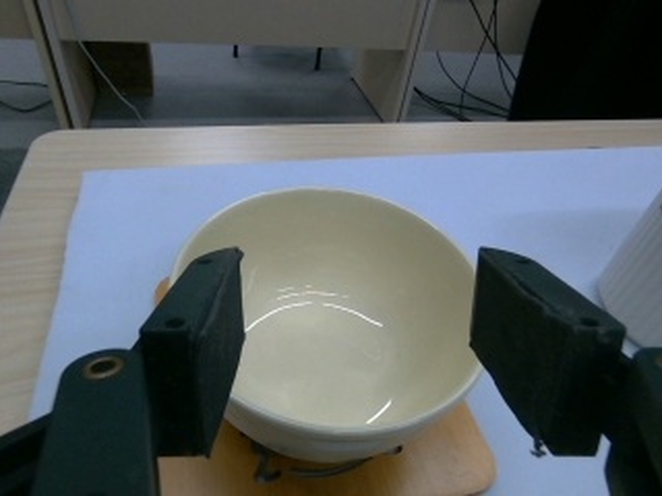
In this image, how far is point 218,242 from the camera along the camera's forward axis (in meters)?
0.192

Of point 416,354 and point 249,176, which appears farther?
point 249,176

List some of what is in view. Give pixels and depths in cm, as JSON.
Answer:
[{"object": "cream bowl", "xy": [340, 280], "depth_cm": 23.0}]

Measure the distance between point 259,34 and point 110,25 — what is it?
1.495 ft

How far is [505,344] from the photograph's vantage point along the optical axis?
3.47 inches

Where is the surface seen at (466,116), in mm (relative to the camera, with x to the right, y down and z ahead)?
(613, -596, 2044)

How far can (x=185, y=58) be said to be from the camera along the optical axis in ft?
7.103

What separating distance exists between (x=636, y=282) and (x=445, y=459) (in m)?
0.149

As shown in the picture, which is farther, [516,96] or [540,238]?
[516,96]

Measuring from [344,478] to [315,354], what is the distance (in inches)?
2.18

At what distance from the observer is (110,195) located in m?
0.301

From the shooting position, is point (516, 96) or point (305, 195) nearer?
point (305, 195)

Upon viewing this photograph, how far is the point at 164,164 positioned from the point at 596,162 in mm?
389

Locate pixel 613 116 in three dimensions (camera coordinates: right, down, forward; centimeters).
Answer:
(91.8, -42.8, 146.8)

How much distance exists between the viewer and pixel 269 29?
147.5 cm

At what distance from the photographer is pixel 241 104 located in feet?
6.214

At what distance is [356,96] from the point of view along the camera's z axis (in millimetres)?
2095

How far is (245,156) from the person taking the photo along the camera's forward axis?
0.392 m
